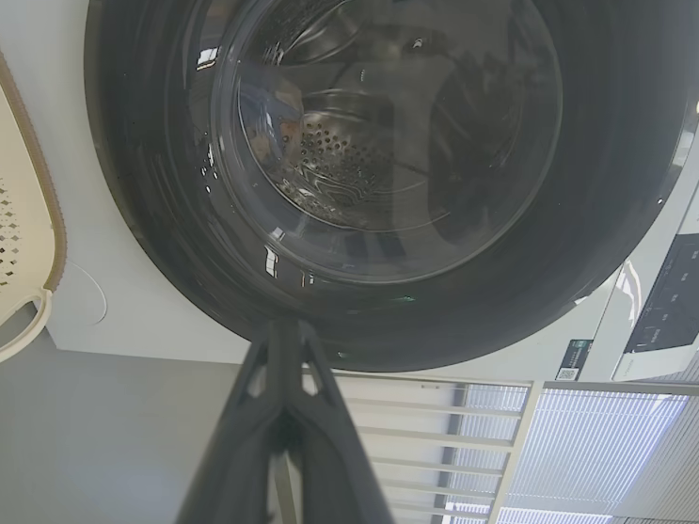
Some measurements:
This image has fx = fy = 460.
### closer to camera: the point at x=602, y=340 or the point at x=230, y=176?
point at x=230, y=176

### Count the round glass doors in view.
There is one round glass door.

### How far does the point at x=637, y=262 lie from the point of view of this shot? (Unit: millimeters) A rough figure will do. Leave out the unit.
443

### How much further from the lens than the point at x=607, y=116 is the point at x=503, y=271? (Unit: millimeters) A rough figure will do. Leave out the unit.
80

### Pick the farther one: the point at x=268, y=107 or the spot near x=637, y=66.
point at x=268, y=107

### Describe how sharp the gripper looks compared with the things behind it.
The gripper is blurry and out of focus, while the things behind it look sharper.

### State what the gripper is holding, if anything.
Nothing, it's empty.

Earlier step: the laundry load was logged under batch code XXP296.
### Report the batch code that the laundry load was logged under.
The laundry load was logged under batch code XXP296.

